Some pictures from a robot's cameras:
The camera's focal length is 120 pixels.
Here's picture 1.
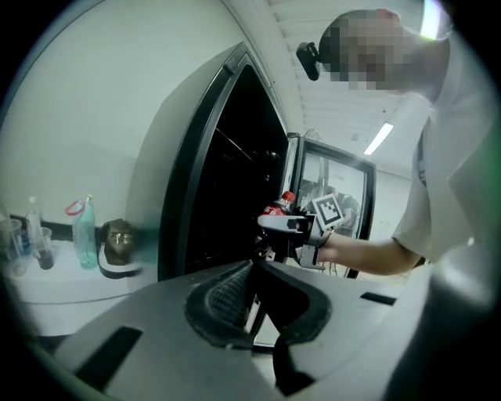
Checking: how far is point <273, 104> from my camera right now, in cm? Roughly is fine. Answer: 26 cm
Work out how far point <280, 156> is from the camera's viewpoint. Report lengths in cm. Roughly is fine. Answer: 43 cm
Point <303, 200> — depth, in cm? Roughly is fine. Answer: 42 cm
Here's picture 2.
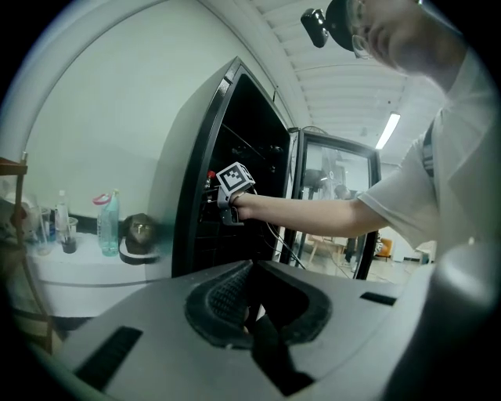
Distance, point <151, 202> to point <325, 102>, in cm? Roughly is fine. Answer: 296 cm
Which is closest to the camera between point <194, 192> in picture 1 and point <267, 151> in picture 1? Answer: point <194, 192> in picture 1
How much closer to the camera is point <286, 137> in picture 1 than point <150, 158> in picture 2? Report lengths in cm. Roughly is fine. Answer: 10 cm
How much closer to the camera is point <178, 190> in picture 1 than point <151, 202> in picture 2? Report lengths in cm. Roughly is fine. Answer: 22 cm
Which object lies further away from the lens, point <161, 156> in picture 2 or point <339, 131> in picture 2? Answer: point <339, 131> in picture 2
